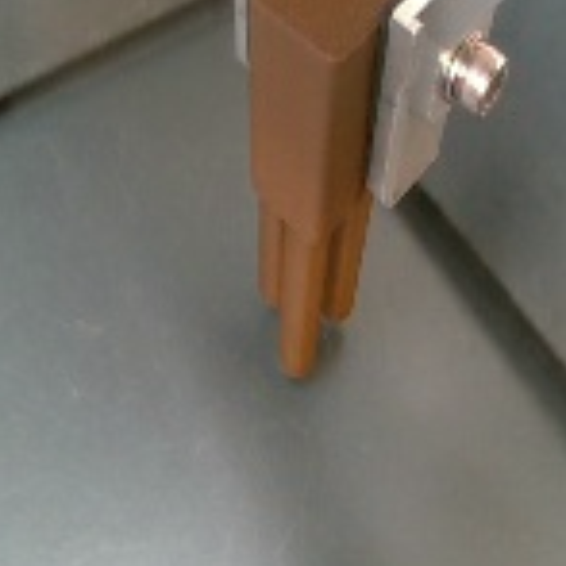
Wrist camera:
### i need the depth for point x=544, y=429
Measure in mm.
roughly 195 mm

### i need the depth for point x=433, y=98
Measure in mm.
roughly 114 mm

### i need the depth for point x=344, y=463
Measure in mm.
roughly 188 mm

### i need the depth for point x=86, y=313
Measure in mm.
roughly 206 mm

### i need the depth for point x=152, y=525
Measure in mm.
roughly 178 mm

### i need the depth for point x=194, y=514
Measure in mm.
roughly 180 mm

